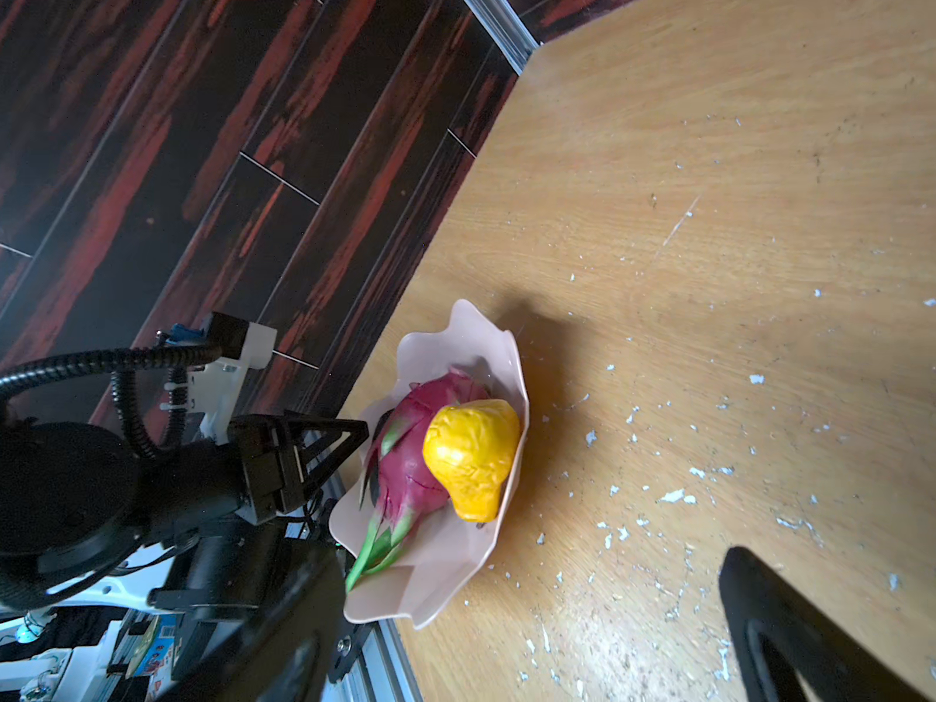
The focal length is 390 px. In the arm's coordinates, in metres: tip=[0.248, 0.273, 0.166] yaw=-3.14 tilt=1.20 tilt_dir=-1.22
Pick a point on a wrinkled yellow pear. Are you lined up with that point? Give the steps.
Wrinkled yellow pear: pixel (471, 440)
Where the gripper would land if lowered straight down: (745, 611)
Gap right in the image ≈ -0.116 m
Gap up in the image ≈ 0.087 m
Image right, in the arm's axes = (cos(yaw), sin(yaw)) = (cos(-3.14), sin(-3.14)) = (-1.000, -0.002)
Image up, in the arm's axes = (-sin(yaw), cos(yaw)) = (0.002, -1.000)
Move = gap right × image right + gap up × image up = -0.116 × (-1.000, -0.002) + 0.087 × (0.002, -1.000) = (0.116, -0.087) m
Goal = tip + move = (0.248, 0.273) + (0.116, -0.087) = (0.364, 0.186) m
Distance to move = √(0.116² + (-0.087)²) = 0.145 m
Lined up (within 0.02 m)? 0.145 ≥ 0.02, so no
